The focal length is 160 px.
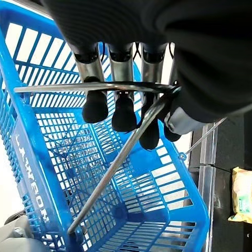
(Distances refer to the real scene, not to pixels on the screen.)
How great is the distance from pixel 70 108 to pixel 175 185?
328 millimetres

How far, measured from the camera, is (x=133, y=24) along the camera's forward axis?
68 millimetres

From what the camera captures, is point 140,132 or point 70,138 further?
point 70,138

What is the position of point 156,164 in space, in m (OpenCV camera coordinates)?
(0.072, 0.093, 0.385)

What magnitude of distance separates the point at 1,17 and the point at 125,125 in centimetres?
20.3

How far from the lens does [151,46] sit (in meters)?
0.103

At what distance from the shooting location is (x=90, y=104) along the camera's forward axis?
0.121 metres

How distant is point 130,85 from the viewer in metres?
0.113

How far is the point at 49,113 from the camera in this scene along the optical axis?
1.296 feet

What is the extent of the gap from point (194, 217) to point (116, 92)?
309mm

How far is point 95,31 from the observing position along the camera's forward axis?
7.5 cm

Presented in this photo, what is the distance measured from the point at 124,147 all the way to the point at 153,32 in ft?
0.244

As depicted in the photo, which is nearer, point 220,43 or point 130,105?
point 220,43

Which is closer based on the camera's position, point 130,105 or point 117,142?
point 130,105

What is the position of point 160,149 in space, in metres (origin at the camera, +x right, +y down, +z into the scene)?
(0.082, 0.055, 0.384)

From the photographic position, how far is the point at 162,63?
0.119 metres

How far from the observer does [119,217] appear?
0.404 meters
